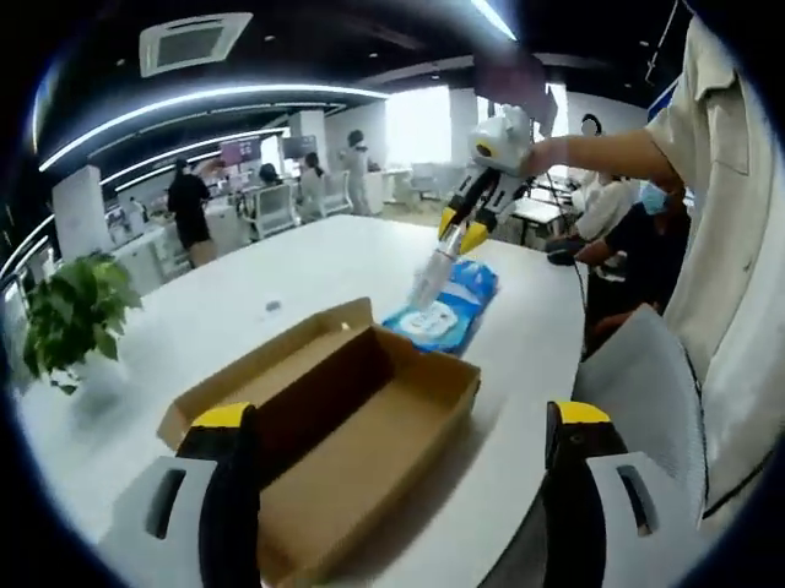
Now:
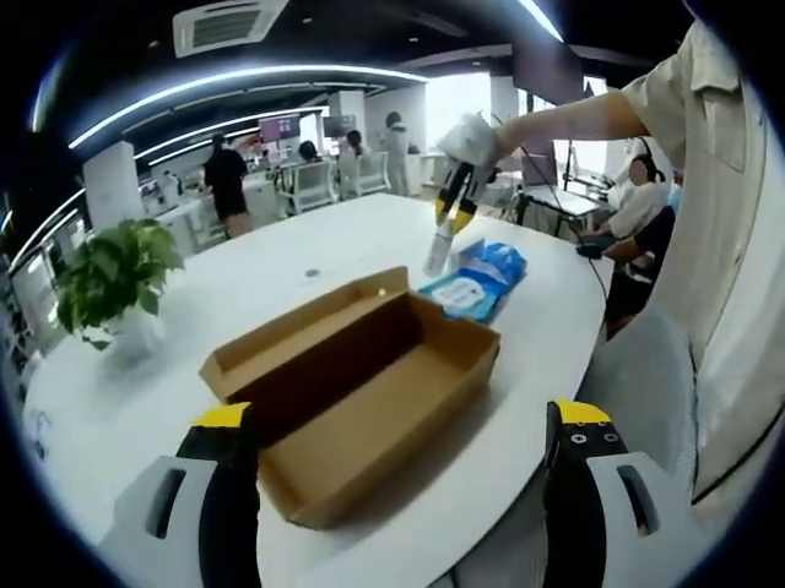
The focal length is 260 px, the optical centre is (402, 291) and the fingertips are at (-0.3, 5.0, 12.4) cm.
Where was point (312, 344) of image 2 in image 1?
[275, 391]
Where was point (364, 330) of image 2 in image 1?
[329, 370]
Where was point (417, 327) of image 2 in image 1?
[386, 362]
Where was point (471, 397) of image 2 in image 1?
[455, 436]
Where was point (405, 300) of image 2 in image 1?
[371, 336]
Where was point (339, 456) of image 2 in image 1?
[319, 513]
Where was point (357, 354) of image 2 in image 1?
[324, 399]
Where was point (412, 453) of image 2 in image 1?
[398, 506]
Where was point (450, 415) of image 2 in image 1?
[435, 459]
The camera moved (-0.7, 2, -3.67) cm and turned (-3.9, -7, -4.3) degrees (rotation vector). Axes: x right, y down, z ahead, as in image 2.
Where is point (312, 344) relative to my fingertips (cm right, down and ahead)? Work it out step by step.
Same point in image 1: (275, 391)
Lens distortion: too large to triangulate
Depth ≈ 28.7 cm
Right of the camera ≈ -10.6 cm
Down from the camera ≈ 6.2 cm
Offset = (right, down, depth) - fingertips = (-10.6, 6.2, 28.7) - (-0.3, 5.0, 12.4) = (-10.3, 1.2, 16.3) cm
Is that point where the fingertips would close? no
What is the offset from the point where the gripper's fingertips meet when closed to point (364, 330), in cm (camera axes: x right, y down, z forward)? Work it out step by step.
Same point in image 1: (329, 370)
Lens distortion: too large to triangulate
Depth ≈ 33.7 cm
Right of the camera = (x - centre x) · depth / focal length = (364 - 402) · 33.7 / 260 = -4.9 cm
Down from the camera = (y - centre y) · depth / focal length = (330 - 291) · 33.7 / 260 = 5.1 cm
Offset = (right, down, depth) - fingertips = (-4.9, 5.1, 33.7) - (-0.3, 5.0, 12.4) = (-4.6, 0.1, 21.3) cm
Is that point where the fingertips would close? no
